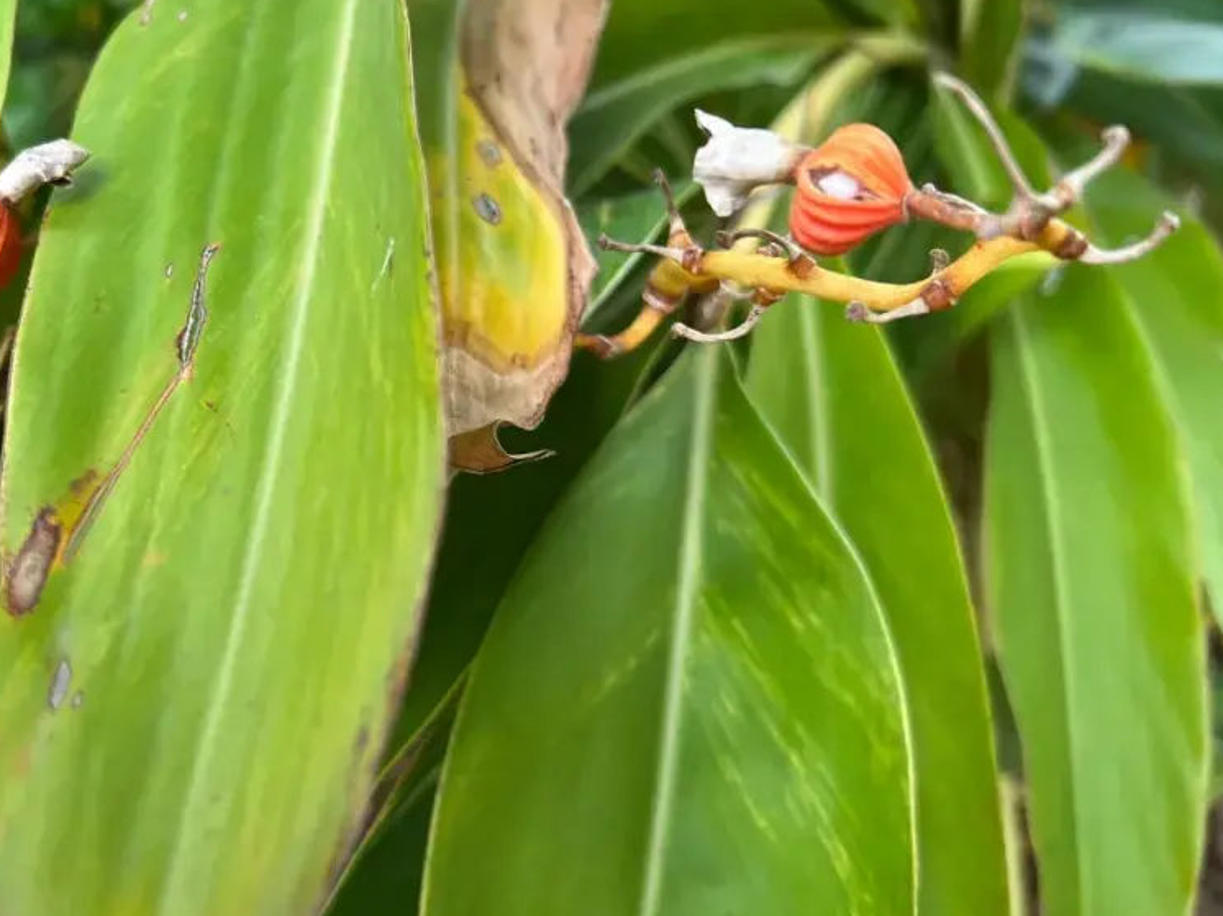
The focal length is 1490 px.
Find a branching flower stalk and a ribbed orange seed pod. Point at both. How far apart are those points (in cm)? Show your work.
Branching flower stalk: pixel (850, 218), depth ~ 21.8 cm
Ribbed orange seed pod: pixel (848, 190), depth ~ 21.6 cm
Gap in the image plane ~ 0.4 cm
Depth gap = 21.8 - 21.6 = 0.2 cm
Straight-line distance = sqrt(gap in the image plane**2 + depth gap**2) = sqrt(0.4**2 + 0.2**2) = 0.4 cm
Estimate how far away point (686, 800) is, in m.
0.288
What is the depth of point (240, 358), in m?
0.246
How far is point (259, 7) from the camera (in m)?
0.291
